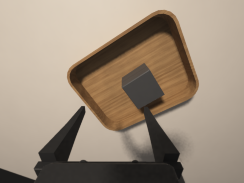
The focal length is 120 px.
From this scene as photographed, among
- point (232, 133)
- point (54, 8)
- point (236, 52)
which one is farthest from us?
point (232, 133)

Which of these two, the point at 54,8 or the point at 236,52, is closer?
the point at 54,8

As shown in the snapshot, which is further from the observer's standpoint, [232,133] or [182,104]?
[232,133]

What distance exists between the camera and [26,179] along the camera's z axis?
188.9cm

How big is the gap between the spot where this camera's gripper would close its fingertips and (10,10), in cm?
26.8

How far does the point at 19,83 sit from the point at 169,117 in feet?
1.25

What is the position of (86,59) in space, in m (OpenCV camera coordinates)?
(-0.075, -0.067, 0.253)

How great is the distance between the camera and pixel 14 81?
0.28m

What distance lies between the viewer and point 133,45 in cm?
24.0

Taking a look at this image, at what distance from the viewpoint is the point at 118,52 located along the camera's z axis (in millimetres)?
246

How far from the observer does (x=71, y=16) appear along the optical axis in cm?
22.3

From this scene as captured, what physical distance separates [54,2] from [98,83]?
16.7 cm

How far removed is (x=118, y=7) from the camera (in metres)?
0.22

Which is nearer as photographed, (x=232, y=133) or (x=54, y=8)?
(x=54, y=8)

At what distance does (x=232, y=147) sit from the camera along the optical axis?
36.4 centimetres

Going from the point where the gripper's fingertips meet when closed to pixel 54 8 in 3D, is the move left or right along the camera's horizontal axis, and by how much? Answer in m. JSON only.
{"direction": "left", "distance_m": 0.115}

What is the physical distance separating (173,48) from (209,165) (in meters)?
0.41

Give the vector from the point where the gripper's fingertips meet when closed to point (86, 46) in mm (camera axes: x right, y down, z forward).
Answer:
(-63, -115, 90)

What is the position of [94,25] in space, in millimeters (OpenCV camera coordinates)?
(-52, -126, 229)

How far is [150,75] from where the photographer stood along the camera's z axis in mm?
206

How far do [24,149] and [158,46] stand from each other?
1.596 ft

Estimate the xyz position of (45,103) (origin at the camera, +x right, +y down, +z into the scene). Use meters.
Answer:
(-0.195, 0.031, 0.303)

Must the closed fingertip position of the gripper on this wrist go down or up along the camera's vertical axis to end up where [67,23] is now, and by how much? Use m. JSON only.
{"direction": "up", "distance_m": 0.152}

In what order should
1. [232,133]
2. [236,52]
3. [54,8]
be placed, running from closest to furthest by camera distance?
1. [54,8]
2. [236,52]
3. [232,133]

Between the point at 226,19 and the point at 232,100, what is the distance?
0.19m

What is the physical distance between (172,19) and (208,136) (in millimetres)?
335

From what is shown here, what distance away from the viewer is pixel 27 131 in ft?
1.12
